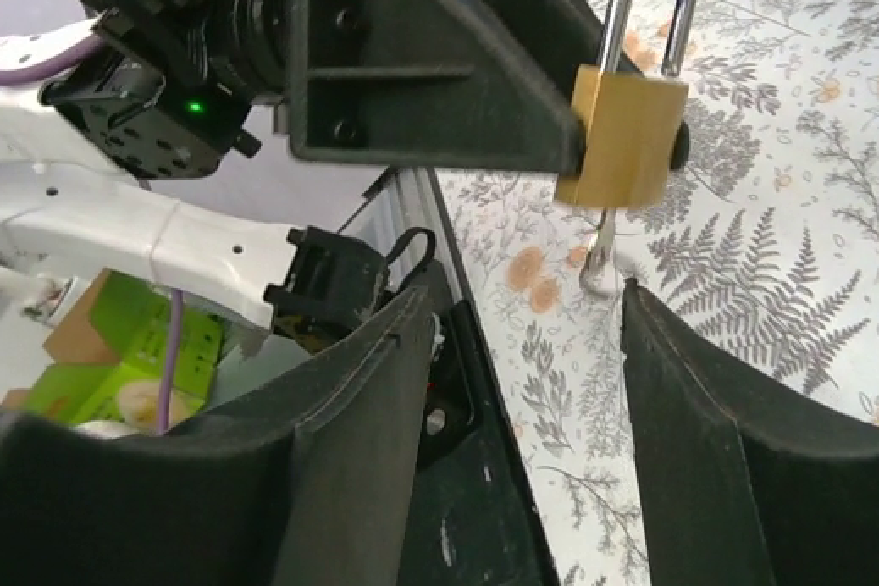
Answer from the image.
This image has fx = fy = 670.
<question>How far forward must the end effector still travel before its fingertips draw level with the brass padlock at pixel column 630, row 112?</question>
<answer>3.1 centimetres ahead.</answer>
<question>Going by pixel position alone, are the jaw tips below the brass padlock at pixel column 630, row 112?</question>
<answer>Yes.</answer>
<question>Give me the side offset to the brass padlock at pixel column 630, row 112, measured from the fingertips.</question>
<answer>It's 2.3 centimetres to the right.</answer>
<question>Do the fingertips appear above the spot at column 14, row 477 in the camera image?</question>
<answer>Yes.</answer>
